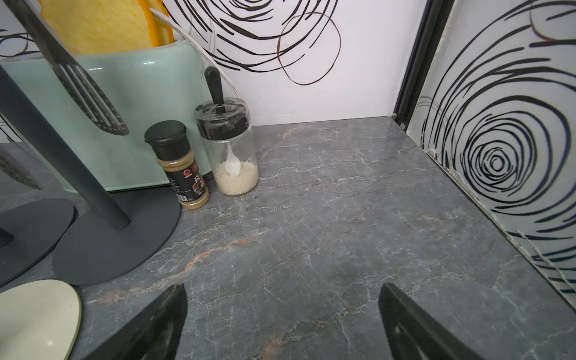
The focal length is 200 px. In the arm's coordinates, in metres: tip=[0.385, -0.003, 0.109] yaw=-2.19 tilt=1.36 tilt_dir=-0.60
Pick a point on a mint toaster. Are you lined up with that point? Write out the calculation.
Mint toaster: pixel (162, 87)
Going straight down, the gripper lands at: (290, 356)
Offset right in the picture: about -0.132 m
Offset up in the picture: about 0.189 m
Picture right, in the arm's axes = (cos(yaw), sin(yaw)) = (cos(-2.19), sin(-2.19)) = (-0.580, -0.814)
Picture up, in the arm's axes = (-sin(yaw), cos(yaw)) = (0.814, -0.580)
Move = offset right * picture right + offset up * picture up = -0.132 * (-0.580, -0.814) + 0.189 * (0.814, -0.580) = (0.230, -0.002) m
Goal = tip + move = (0.385, -0.003) + (0.230, -0.002) = (0.615, -0.005) m
Distance to move = sqrt(0.230^2 + (-0.002)^2) = 0.230 m
Lined up (within 0.02 m)? 0.230 >= 0.02, so no
